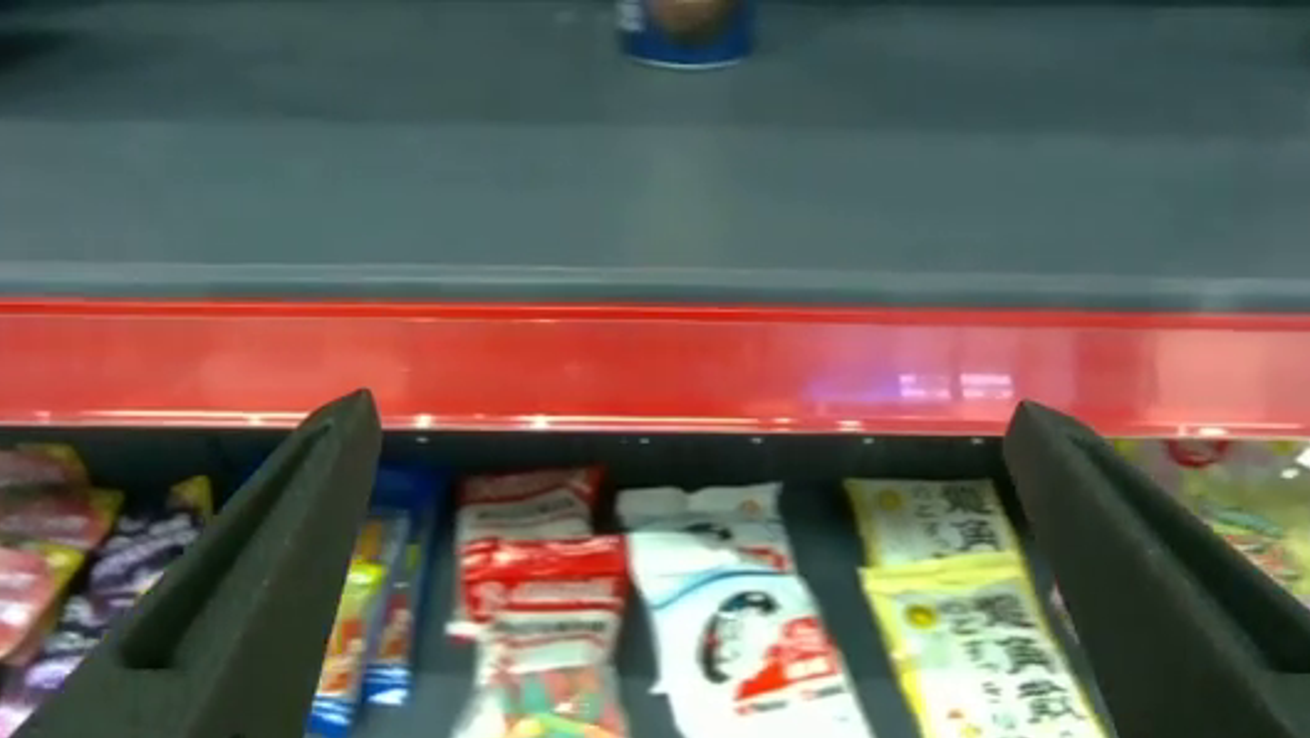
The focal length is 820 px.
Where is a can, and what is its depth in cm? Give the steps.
Pixel: (702, 38)
Edge pixels: (620, 34), (751, 34)
Apparent span = 751 - 620 = 131 px
Actual span: about 6.0 cm
Distance from the camera = focal length * actual span / apparent span = 820 * 6.0 / 131 = 37.6 cm
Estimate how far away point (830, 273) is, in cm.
24.8
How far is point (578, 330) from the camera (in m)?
0.240
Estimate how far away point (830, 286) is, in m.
0.245
